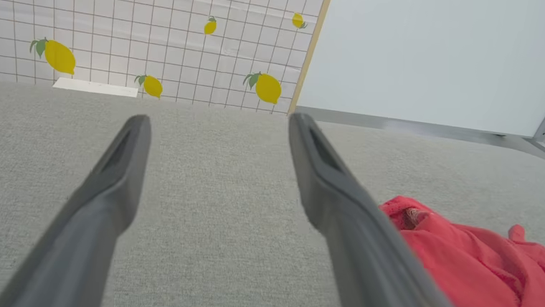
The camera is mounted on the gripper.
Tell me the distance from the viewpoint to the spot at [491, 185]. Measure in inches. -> 20.2 inches.
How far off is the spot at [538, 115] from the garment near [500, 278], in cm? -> 166.3 centimetres.
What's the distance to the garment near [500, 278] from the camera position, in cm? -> 25.9 centimetres.
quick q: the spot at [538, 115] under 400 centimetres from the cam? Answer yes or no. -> Yes.
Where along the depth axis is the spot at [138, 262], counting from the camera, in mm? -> 246 millimetres.
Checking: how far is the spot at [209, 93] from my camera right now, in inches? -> 39.1 inches.
